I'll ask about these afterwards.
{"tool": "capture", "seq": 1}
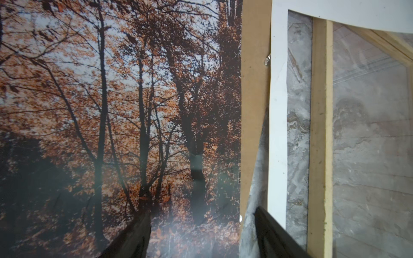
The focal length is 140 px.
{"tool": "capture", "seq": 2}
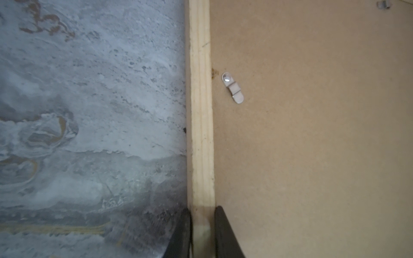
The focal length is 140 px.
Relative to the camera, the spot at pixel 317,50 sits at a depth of 13 cm.
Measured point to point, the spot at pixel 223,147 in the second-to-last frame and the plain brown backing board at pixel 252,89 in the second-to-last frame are 8 cm apart.
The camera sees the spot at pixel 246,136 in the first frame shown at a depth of 17 cm.
